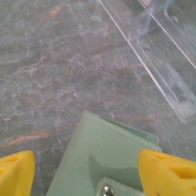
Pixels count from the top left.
To bring the tool in line with the card holder at (108, 151), nudge it right.
For the fingertips to be even with the card holder at (108, 151), the arm must advance 1.4 inches.
